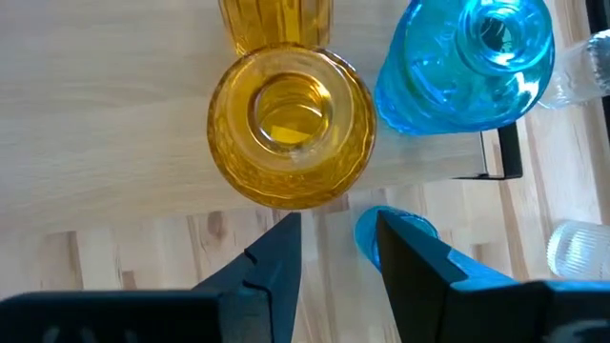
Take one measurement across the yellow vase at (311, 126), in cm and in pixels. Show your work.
Actual span ≈ 6.8 cm
Opposite edges: (208, 126), (375, 126)
Span in pixels = 375 - 208 = 167 px
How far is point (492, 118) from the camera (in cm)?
12.7
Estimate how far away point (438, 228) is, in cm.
35.8
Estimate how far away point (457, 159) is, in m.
0.21
